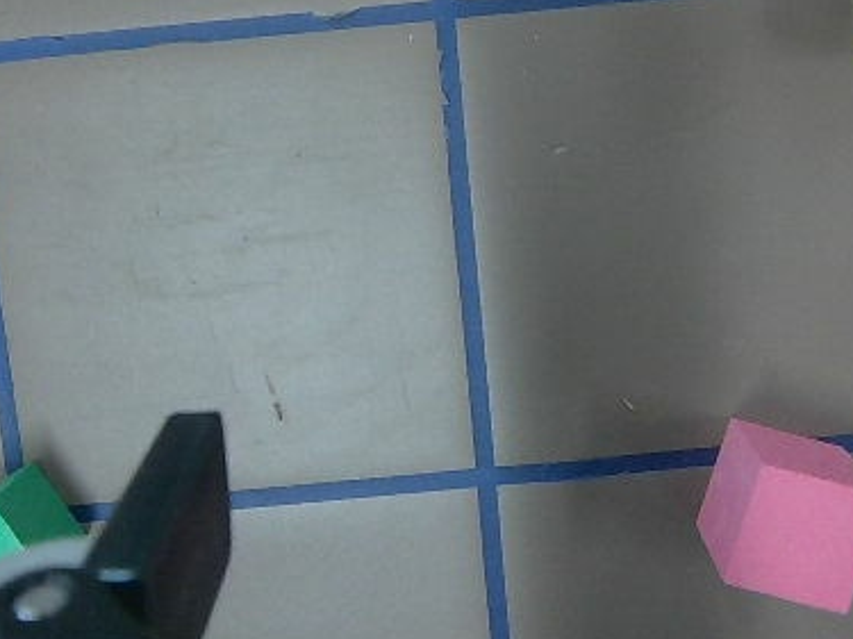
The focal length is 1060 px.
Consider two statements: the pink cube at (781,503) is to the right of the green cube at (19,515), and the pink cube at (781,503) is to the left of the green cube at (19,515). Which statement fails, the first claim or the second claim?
the second claim

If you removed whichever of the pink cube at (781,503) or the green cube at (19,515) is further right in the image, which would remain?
the green cube

